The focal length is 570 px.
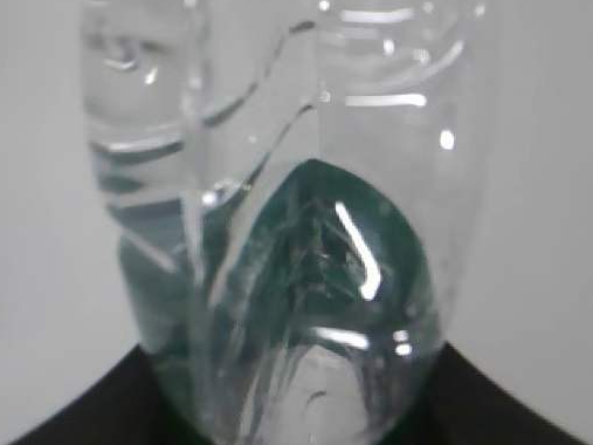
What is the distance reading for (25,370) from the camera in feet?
1.114

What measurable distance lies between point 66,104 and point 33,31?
49mm

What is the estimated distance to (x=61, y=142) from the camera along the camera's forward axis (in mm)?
350

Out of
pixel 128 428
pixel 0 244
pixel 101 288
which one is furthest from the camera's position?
pixel 101 288

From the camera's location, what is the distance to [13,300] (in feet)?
1.059

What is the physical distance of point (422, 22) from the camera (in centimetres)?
33.1

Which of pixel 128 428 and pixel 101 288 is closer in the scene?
pixel 128 428

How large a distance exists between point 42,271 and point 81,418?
299mm

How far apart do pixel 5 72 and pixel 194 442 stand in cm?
26.7

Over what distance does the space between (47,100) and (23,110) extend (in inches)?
0.83

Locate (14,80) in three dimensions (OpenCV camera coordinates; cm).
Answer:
(-15.1, -7.6, 30.5)

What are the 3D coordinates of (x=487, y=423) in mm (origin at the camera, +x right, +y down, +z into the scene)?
(24, 25, 73)

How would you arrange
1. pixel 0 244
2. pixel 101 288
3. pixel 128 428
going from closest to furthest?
pixel 128 428 → pixel 0 244 → pixel 101 288

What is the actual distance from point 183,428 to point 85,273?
0.323 metres

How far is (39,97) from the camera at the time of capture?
325mm

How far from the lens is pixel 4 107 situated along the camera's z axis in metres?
0.299

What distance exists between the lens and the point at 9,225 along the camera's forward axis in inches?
12.35

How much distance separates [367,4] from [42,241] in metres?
0.238

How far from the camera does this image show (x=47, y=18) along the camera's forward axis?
0.326 meters

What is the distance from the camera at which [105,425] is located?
0.073 m

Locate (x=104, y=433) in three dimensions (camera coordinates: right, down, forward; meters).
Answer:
(-0.023, 0.025, 0.071)

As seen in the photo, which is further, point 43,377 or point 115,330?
point 115,330

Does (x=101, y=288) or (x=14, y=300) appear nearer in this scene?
(x=14, y=300)
